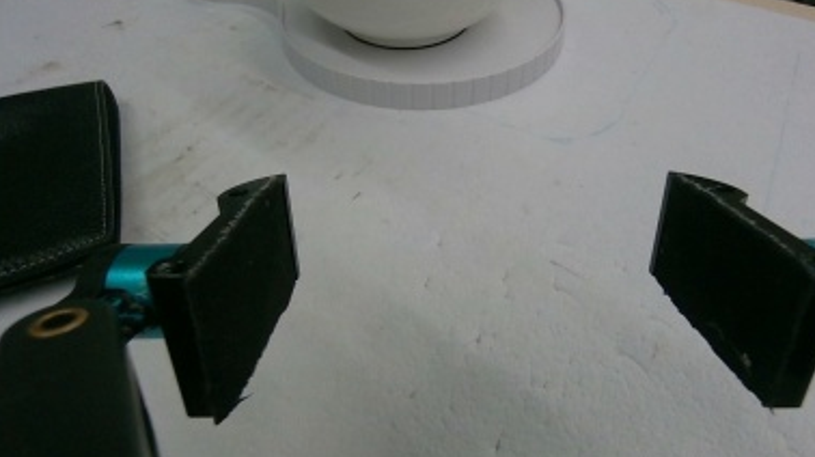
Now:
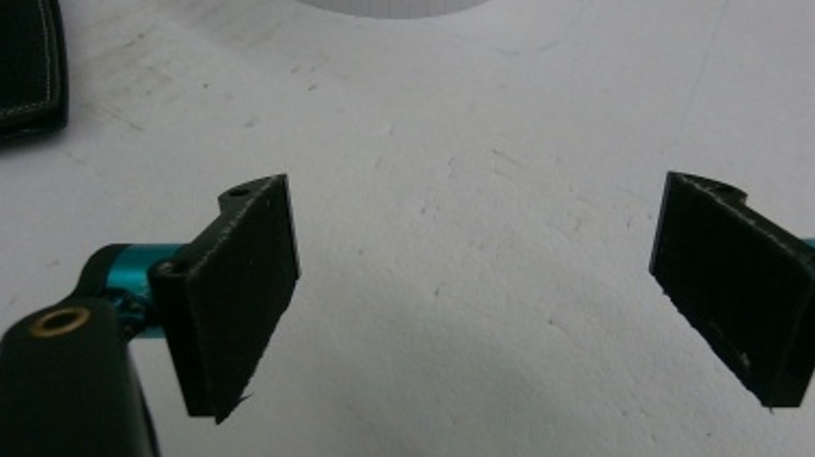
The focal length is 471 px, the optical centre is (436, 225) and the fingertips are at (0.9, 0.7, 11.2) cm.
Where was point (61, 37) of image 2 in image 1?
[115, 162]
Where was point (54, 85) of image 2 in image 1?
[110, 216]
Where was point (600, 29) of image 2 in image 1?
[658, 104]
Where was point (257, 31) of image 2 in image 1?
[301, 134]
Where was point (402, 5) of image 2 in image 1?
[446, 96]
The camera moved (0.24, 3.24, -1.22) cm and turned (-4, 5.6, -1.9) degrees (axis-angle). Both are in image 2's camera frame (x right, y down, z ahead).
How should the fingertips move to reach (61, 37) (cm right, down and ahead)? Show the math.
In image 1: (115, 162)
Lens distortion: small
Without the rotation = (115, 162) rotated by (4, -5.6, 1.9) degrees = (41, 109)
Parallax in y = 109 − 37 = 72 px
Pixels from centre = 109 − 225 = -116 px
Depth = (focal length × move down − pixels from centre × move ahead) / parallax = (471 × 3.24 − (-116) × (-1.22)) / 72 = (1526.04 − 141.52) / 72 = 1384.52 / 72 = 19.2 cm
Right of the camera ≈ -15.5 cm
Down from the camera ≈ -7.8 cm
Offset = (right, down, depth) − fingertips = (-15.5, -7.8, 19.2) − (0.9, 0.7, 11.2) = (-16.4, -8.5, 8.0) cm
Between the fingers? no
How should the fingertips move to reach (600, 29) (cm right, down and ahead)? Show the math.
In image 1: (658, 104)
Lens distortion: small
Without the rotation = (658, 104) rotated by (4, -5.6, 1.9) degrees = (612, 81)
Parallax in y = 81 − 29 = 52 px
Pixels from centre = 81 − 225 = -144 px
Depth = (focal length × move down − pixels from centre × move ahead) / parallax = (471 × 3.24 − (-144) × (-1.22)) / 52 = (1526.04 − 175.68) / 52 = 1350.36 / 52 = 26.0 cm
Right of the camera ≈ 9.1 cm
Down from the camera ≈ -11.0 cm
Offset = (right, down, depth) − fingertips = (9.1, -11.0, 26.0) − (0.9, 0.7, 11.2) = (8.2, -11.7, 14.8) cm
Between the fingers? no
